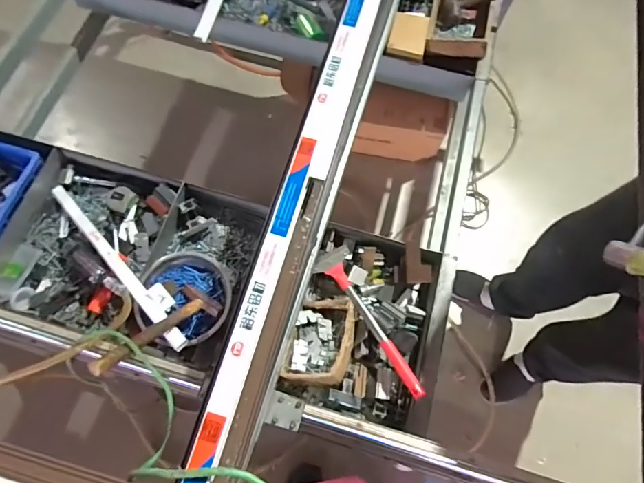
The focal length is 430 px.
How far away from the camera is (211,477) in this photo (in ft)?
1.49

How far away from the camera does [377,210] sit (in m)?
1.63

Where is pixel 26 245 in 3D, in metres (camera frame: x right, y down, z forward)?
(-0.712, 0.011, 1.033)

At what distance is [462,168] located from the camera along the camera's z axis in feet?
3.52

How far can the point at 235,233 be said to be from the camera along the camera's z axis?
1.08 m

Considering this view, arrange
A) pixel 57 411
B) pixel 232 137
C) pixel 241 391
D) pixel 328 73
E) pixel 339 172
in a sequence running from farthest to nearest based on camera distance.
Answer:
1. pixel 232 137
2. pixel 57 411
3. pixel 339 172
4. pixel 328 73
5. pixel 241 391

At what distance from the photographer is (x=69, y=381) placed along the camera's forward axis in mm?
1231

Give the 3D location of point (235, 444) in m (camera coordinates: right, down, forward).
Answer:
(-0.103, 0.242, 0.509)

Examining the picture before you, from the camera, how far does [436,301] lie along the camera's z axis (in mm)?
934

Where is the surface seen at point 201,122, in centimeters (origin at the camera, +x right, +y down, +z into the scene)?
(-48.2, -47.7, 171.1)

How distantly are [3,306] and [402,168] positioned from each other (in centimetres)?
134.4

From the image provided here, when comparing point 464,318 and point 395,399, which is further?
point 464,318

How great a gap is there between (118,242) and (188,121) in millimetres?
829

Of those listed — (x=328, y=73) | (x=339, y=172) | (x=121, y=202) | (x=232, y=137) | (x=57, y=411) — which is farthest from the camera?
(x=232, y=137)

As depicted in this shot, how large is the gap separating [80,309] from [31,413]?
0.47 m

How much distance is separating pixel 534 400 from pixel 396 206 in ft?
2.63

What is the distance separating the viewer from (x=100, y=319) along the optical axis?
0.96 metres

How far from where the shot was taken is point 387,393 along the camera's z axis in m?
0.90

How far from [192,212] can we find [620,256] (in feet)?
2.75

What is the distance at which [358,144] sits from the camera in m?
1.67

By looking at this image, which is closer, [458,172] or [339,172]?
[339,172]

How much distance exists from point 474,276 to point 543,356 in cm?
32.7

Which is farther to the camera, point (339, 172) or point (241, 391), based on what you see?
point (339, 172)
